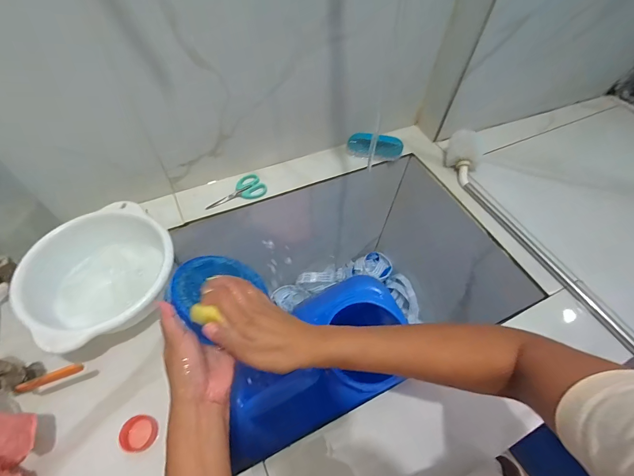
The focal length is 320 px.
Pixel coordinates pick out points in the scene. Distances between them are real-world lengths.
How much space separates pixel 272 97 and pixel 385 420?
55.1 centimetres

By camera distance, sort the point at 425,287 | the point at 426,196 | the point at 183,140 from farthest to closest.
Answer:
the point at 425,287, the point at 426,196, the point at 183,140

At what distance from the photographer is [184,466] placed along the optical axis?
0.910 ft

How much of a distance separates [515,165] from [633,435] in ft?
2.18

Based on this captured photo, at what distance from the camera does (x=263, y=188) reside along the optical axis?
64.1 cm

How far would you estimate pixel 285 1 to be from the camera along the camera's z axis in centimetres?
45.9

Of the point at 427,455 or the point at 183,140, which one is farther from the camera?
the point at 183,140

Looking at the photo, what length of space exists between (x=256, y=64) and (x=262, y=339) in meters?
0.43

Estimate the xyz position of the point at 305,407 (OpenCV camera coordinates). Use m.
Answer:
(-0.016, 0.228, 0.424)

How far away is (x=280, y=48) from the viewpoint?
20.04 inches

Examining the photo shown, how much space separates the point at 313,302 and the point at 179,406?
22.4cm

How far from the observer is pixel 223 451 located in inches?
11.73

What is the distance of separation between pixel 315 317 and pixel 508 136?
864mm

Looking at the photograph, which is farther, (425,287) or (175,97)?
(425,287)

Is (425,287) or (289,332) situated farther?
(425,287)

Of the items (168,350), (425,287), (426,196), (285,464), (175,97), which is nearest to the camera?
(168,350)

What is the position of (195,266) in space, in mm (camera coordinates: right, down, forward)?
(-152, 36, 396)

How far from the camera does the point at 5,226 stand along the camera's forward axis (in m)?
0.44

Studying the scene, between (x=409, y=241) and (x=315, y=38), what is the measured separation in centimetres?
54.6

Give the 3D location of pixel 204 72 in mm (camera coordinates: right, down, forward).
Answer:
(-173, -255, 486)

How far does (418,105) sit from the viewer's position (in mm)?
733

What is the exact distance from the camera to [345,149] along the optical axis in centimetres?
71.8

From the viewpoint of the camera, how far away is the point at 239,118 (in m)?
0.57
